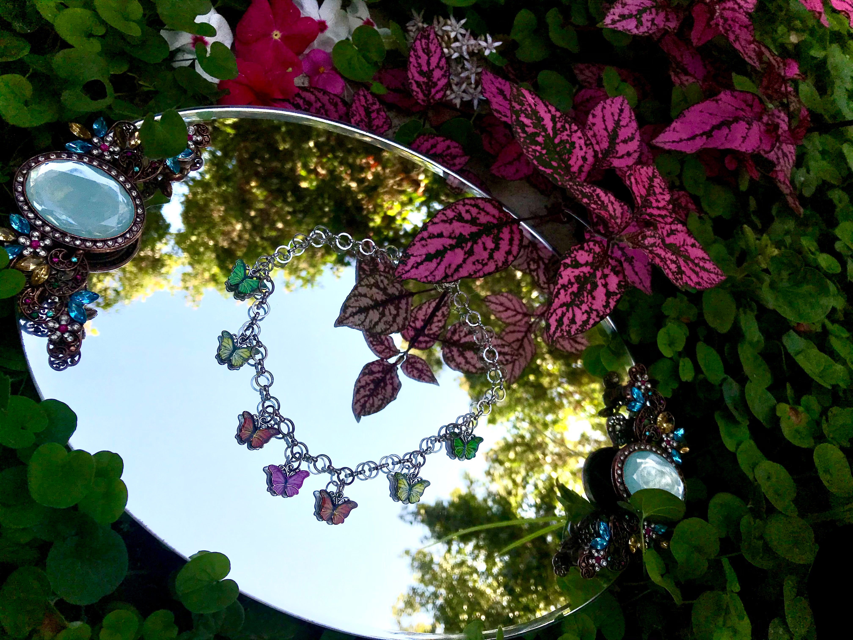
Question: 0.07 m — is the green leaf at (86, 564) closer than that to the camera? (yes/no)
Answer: no

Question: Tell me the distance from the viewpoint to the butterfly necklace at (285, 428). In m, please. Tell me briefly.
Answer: The depth is 0.199 m.

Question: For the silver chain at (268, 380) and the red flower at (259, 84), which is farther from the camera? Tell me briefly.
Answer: The red flower is the farther one.

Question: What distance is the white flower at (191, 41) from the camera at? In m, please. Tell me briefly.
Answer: Roughly 0.224 m.

